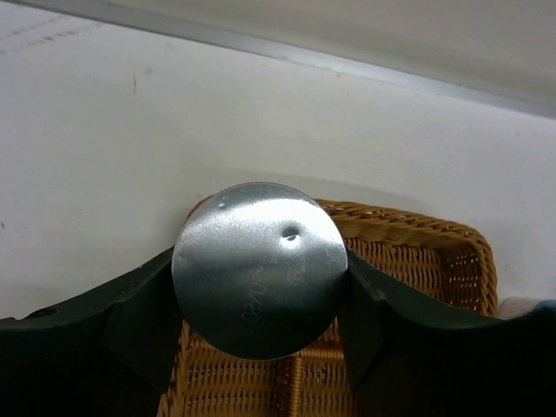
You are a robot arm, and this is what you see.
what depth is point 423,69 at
16.8 inches

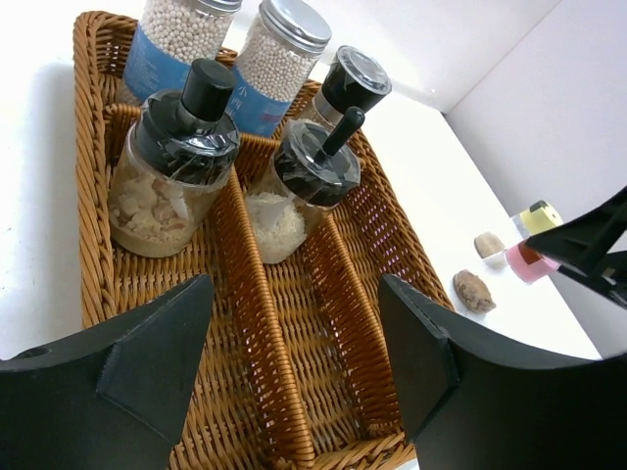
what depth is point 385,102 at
28.1 inches

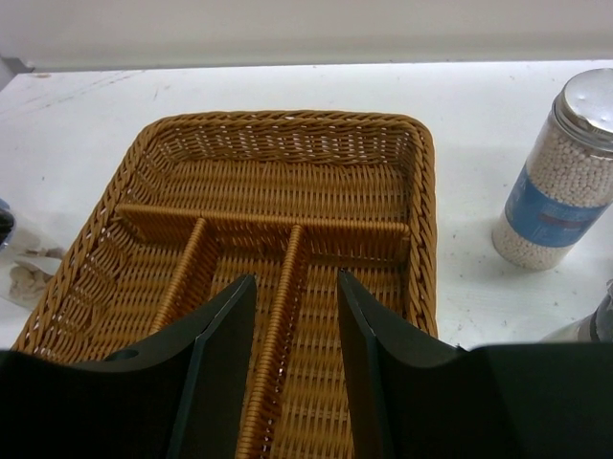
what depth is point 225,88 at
20.3 inches

